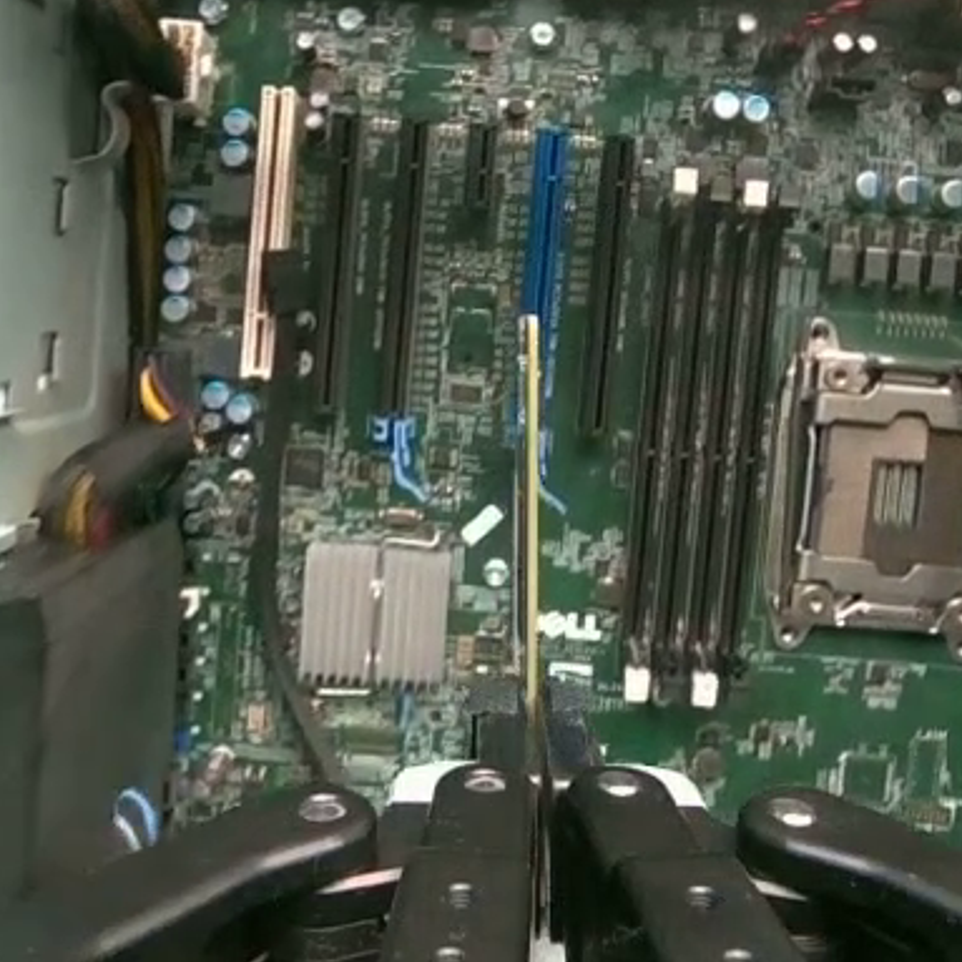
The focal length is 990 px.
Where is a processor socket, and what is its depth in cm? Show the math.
Pixel: (897, 463)
Opposite edges: (883, 630), (906, 360)
Size in pixels = √((906 - 883)² + (630 - 360)²) = 271 px
Physical size ≈ 8.4 cm
Depth = focal length × physical size / size in pixels = 990 × 8.4 / 271 = 30.7 cm
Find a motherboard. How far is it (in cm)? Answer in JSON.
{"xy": [852, 538], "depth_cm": 30.6}
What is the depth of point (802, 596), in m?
0.304
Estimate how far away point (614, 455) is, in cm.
30.8
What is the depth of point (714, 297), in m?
0.305
